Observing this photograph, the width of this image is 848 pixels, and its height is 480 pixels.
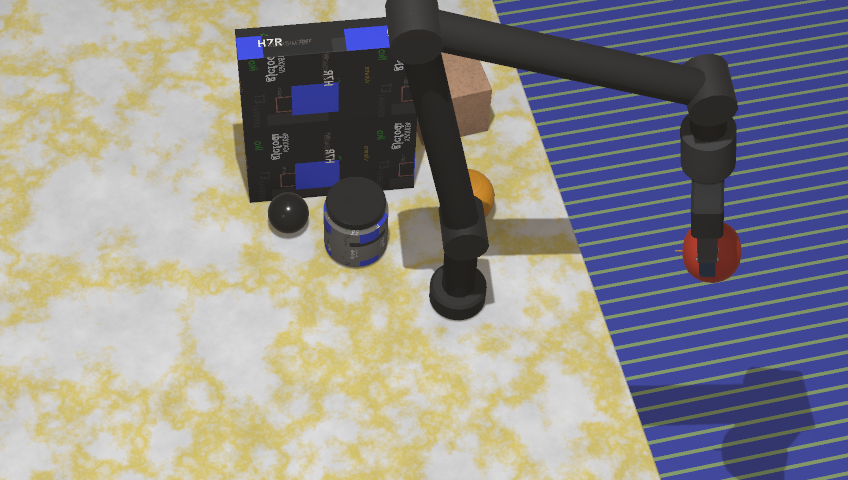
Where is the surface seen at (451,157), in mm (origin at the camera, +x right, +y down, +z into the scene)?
(33, -98, 2067)

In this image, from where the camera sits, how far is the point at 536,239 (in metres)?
2.421

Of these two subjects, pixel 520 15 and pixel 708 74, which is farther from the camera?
pixel 520 15

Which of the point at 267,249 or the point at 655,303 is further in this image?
the point at 655,303

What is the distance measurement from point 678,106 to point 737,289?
0.445 metres

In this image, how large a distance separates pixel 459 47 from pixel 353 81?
1.224ft

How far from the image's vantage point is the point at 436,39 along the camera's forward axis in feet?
6.145

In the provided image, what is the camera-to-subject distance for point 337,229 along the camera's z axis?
2319mm

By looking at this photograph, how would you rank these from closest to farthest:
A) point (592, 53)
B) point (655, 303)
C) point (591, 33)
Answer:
point (592, 53)
point (655, 303)
point (591, 33)

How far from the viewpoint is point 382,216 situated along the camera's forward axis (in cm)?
232.4

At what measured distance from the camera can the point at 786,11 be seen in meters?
3.672

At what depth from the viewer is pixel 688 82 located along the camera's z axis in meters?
2.018

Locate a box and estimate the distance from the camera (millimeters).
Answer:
[324, 108], 2291 millimeters

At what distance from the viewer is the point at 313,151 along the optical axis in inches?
93.04

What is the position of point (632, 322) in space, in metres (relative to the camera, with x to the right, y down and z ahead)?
(0.385, 0.152, 3.217)

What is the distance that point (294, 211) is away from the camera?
7.781 feet

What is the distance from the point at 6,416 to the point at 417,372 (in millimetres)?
533

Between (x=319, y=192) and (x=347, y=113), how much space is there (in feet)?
0.575
